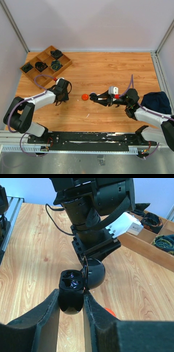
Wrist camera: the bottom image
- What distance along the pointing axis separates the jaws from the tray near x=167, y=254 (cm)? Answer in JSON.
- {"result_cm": 27.2}
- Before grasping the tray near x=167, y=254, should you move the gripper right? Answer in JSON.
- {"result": true}
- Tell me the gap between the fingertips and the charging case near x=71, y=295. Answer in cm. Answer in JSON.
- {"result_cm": 2.8}
